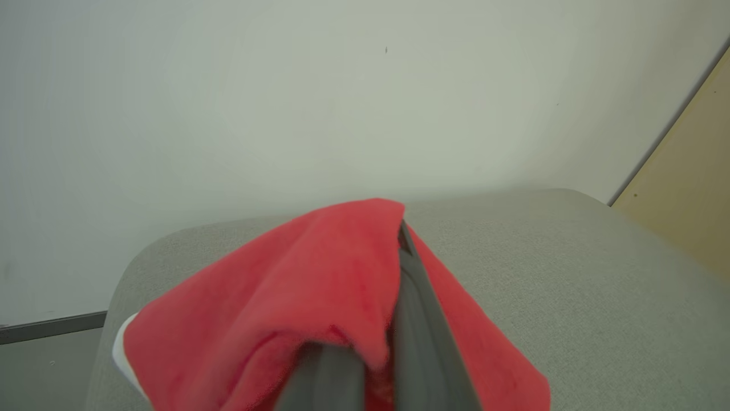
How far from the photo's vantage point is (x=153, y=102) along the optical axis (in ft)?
1.118

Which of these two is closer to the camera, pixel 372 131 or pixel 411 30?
pixel 411 30

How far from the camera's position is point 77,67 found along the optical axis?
0.298 meters

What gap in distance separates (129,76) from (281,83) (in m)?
0.174

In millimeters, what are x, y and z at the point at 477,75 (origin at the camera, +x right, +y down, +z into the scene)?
(173, -197, 436)

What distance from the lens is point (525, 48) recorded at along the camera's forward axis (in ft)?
1.409

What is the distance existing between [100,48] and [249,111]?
167mm

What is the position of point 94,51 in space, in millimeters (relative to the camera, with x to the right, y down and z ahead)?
(-301, -167, 295)

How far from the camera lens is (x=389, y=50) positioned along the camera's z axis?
15.00 inches

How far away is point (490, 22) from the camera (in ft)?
1.287

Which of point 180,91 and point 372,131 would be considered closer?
point 180,91

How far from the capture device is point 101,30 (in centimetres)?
28.6

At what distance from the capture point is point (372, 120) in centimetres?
43.8

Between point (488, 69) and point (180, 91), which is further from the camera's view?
point (488, 69)

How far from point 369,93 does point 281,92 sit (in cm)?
12.4

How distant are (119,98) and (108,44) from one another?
0.060 metres

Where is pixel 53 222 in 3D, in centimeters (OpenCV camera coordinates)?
(-45.5, 3.0, 38.6)

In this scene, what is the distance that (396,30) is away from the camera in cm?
36.8

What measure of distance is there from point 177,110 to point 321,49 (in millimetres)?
199

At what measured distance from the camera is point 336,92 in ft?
1.298

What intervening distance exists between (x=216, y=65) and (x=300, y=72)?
100mm
